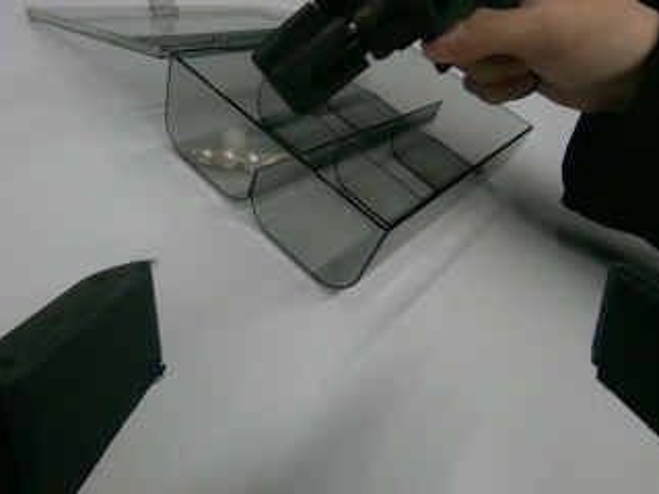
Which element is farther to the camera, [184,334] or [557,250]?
[557,250]

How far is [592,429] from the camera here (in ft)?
0.608

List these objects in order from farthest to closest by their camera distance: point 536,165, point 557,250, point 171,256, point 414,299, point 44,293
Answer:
point 536,165, point 557,250, point 414,299, point 171,256, point 44,293

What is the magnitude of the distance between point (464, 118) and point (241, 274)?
0.200 m

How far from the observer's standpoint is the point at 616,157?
228 mm

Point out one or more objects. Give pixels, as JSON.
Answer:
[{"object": "clear grey compartment box", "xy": [342, 206]}]

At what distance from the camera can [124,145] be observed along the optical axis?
0.209 meters

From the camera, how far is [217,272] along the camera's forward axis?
6.96 inches

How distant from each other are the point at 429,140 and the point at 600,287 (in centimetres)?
14.1

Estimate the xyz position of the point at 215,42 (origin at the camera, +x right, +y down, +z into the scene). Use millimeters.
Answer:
(-54, -96, 210)

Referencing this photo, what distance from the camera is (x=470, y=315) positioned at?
0.686 ft

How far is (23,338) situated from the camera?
0.201 feet

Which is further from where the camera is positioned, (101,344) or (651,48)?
(651,48)

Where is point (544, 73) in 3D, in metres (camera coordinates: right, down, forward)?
(0.103, -0.083, 0.212)

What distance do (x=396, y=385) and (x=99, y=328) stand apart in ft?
0.405

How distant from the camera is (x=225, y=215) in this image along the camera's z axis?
7.86 inches

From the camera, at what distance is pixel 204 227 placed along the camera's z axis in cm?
19.1

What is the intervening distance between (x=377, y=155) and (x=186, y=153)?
0.111 m
